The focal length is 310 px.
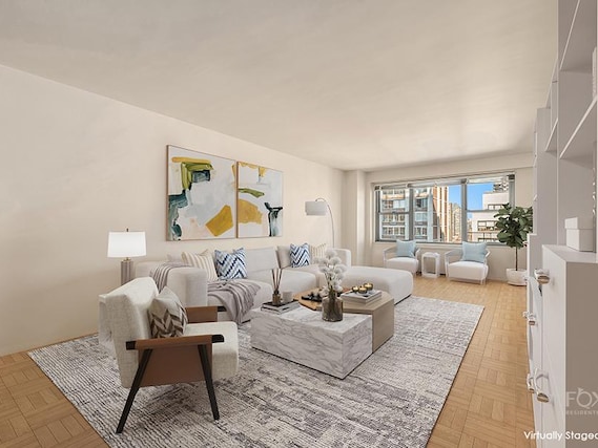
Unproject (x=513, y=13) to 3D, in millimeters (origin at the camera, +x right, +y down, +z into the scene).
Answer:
(1406, -1385, 2006)

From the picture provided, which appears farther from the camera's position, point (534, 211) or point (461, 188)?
point (461, 188)

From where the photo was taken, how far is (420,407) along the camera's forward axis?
197 cm

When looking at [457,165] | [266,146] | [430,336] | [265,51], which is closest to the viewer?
[265,51]

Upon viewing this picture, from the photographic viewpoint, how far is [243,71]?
279 cm

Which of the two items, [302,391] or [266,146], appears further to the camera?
[266,146]

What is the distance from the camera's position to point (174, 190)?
159 inches

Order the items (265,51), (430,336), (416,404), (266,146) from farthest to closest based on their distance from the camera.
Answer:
(266,146) > (430,336) > (265,51) > (416,404)

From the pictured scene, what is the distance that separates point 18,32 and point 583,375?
3624mm

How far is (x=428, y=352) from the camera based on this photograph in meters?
2.82

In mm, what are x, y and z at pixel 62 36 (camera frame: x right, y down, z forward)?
(-1776, -1414, 2294)

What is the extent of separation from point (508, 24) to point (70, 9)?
9.70ft

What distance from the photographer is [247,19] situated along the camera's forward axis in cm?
209

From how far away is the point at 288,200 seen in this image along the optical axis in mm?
6015

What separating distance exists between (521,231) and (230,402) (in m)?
5.98

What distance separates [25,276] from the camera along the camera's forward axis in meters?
2.88

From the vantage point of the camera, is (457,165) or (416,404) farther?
(457,165)

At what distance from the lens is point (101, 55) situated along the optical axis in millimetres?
2543

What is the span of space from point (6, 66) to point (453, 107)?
454cm

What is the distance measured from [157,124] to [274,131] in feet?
5.25

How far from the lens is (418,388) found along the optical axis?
2193 millimetres

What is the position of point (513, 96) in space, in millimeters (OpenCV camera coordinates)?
(2315, -1384, 3302)

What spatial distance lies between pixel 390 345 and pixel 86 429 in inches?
95.3
